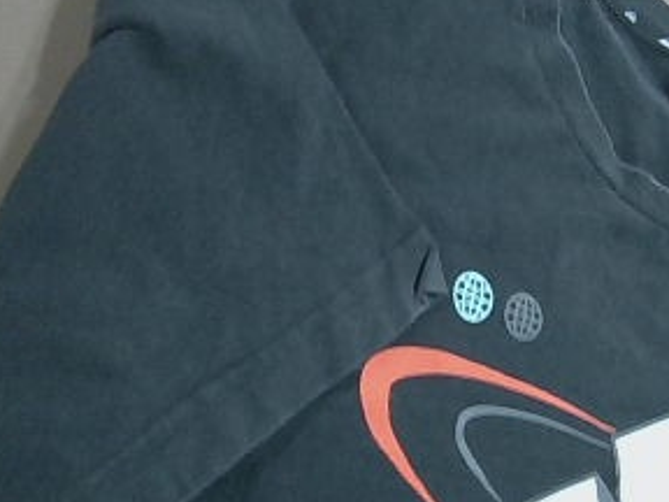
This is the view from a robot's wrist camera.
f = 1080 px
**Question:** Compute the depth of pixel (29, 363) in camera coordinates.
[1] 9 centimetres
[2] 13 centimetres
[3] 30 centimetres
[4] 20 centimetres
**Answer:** 3

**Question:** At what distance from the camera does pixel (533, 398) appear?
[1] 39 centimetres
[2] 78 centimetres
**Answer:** 1

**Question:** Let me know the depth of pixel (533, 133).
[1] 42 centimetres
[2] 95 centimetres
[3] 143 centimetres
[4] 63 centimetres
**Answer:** 1

